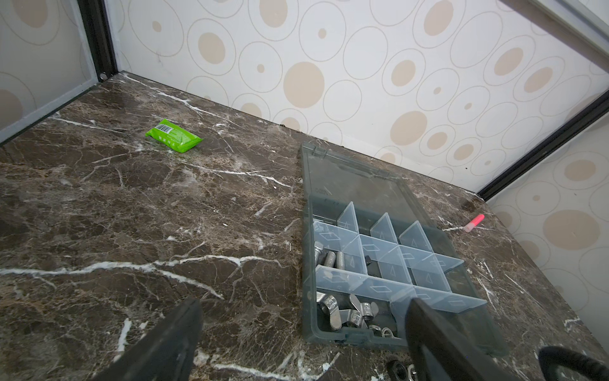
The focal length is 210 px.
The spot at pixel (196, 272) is 0 millimeters above the table.
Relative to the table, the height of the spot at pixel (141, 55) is 26 millimeters.
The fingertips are 185 millimeters off the table.
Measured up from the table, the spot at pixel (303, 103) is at 54 millimeters.
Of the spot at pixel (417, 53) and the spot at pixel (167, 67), the spot at pixel (167, 67) is lower.
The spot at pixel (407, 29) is 280 millimeters above the table.
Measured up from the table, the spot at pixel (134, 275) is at 0 millimeters.
